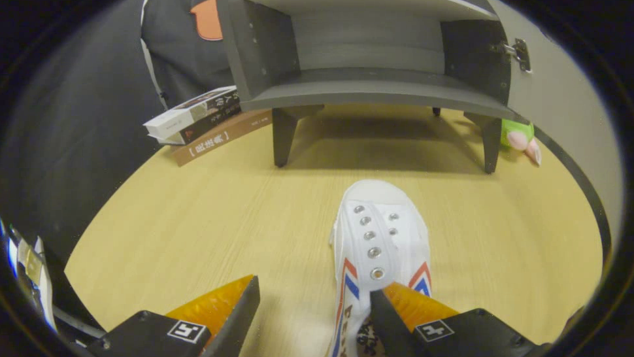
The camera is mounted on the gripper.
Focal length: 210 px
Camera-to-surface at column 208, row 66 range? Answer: Approximately 0.663 metres.
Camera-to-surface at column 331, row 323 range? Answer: Approximately 0.127 metres.
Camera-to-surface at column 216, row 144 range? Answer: Approximately 0.414 metres.
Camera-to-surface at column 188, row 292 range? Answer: Approximately 0.151 metres.
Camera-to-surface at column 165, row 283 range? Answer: Approximately 0.157 metres.
